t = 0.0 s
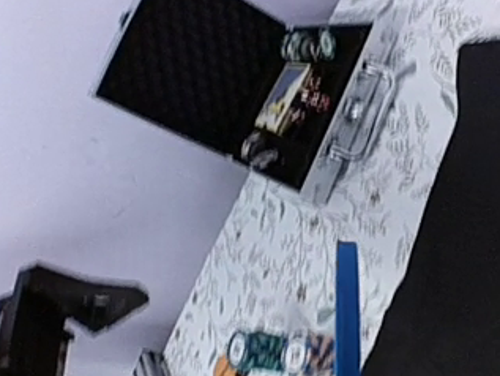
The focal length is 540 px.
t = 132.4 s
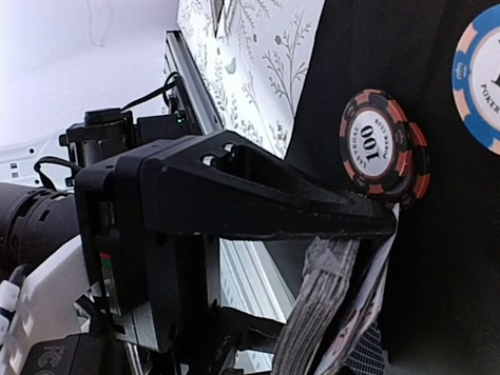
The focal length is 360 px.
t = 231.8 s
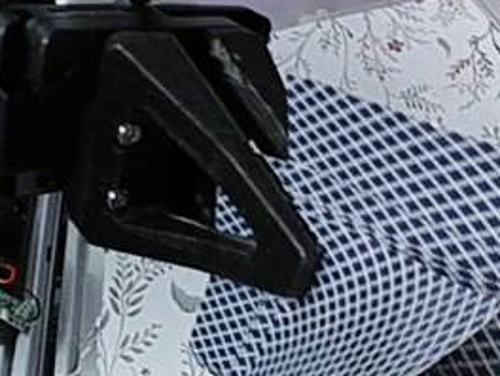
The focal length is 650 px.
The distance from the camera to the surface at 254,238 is 161mm.
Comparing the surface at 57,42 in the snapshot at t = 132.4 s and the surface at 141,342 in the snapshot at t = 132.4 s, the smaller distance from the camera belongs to the surface at 141,342 in the snapshot at t = 132.4 s.
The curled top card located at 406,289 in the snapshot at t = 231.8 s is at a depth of 128mm.
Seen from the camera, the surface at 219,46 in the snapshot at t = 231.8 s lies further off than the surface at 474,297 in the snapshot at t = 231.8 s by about 68mm.
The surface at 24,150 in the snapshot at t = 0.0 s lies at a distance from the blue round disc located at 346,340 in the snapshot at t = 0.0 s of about 687mm.
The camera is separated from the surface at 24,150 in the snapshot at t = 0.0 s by 689mm.
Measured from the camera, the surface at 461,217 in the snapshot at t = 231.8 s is 116mm away.
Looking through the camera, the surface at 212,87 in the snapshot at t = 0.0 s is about 693mm away.
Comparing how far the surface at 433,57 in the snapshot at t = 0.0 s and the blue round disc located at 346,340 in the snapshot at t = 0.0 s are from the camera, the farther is the surface at 433,57 in the snapshot at t = 0.0 s.
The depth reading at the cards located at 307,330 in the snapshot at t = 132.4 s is 101mm.
